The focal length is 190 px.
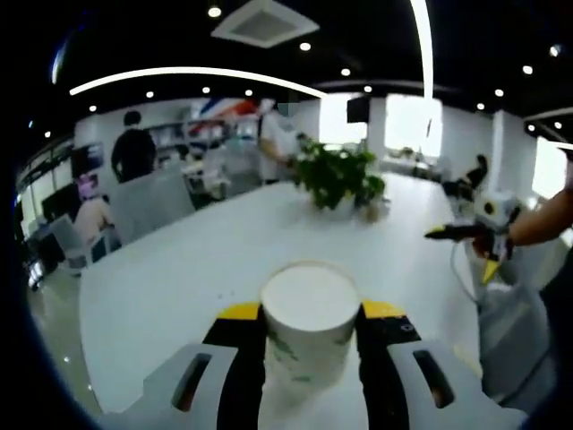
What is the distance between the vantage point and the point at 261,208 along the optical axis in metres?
0.922

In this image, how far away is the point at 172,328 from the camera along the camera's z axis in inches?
11.64

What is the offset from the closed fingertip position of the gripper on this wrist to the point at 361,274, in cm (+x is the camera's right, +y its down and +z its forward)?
(15.4, 9.6, 36.5)

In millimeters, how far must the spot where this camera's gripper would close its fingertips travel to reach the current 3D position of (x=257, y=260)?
453

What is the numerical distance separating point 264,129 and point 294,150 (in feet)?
0.968

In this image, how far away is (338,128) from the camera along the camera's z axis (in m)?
5.282

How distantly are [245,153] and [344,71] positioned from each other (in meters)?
2.575

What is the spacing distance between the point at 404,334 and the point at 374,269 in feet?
1.577

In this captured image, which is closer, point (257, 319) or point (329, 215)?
point (257, 319)

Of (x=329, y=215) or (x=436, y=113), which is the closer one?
(x=329, y=215)

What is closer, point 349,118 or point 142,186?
point 142,186

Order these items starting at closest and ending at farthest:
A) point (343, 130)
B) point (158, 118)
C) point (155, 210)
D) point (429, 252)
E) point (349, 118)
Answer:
point (429, 252)
point (155, 210)
point (349, 118)
point (158, 118)
point (343, 130)

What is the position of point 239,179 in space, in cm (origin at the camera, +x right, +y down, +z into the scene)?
(-77.6, -48.2, 212.2)

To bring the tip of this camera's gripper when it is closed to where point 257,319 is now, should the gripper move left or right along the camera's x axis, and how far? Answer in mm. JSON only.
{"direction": "left", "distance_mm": 21}

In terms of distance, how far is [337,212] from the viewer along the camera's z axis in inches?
31.56

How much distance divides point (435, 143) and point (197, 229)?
5.301 m

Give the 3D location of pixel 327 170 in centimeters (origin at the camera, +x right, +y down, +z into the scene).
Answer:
(8.0, -18.2, 68.0)

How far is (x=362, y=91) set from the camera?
169.93 inches

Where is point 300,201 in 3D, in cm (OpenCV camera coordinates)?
(-2.6, -10.2, 100.5)

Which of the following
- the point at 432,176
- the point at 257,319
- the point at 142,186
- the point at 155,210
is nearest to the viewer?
the point at 257,319

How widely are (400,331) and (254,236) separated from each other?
0.655m

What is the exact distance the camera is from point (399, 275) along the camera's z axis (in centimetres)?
47.4

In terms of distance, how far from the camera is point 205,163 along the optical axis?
2.309 metres

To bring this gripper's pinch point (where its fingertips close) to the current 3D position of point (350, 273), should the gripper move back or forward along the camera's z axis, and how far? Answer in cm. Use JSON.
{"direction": "forward", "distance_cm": 37.0}

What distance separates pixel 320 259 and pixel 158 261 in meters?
0.553

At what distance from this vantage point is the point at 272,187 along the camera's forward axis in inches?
49.49

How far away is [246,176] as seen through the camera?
219.4cm
